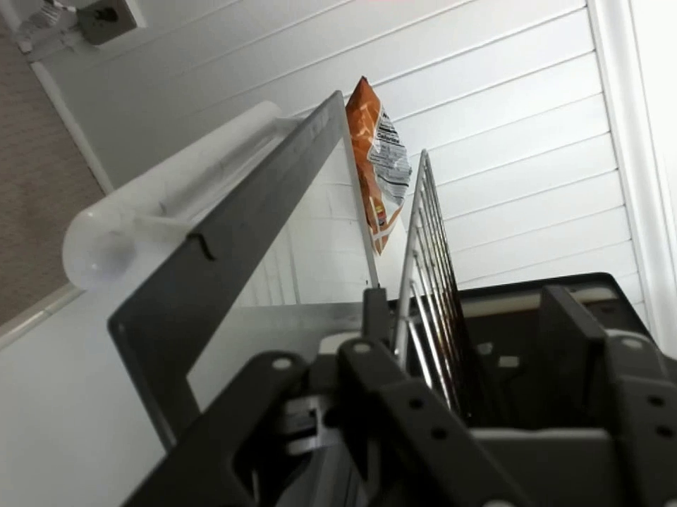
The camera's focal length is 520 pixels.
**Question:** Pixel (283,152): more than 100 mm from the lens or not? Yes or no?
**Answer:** Yes.

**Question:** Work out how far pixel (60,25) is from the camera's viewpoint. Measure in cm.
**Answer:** 114.3 cm.

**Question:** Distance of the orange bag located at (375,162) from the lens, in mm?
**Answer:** 494 mm.

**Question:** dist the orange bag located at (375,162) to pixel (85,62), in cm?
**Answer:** 97.0 cm.

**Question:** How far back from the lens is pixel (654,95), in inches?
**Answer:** 37.9 in.

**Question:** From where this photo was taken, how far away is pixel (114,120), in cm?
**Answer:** 123.3 cm.

